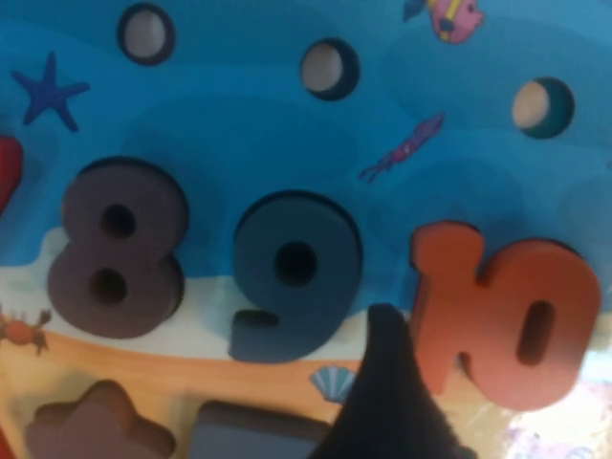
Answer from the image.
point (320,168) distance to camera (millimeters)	126
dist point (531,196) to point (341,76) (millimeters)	48
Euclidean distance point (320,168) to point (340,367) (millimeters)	47
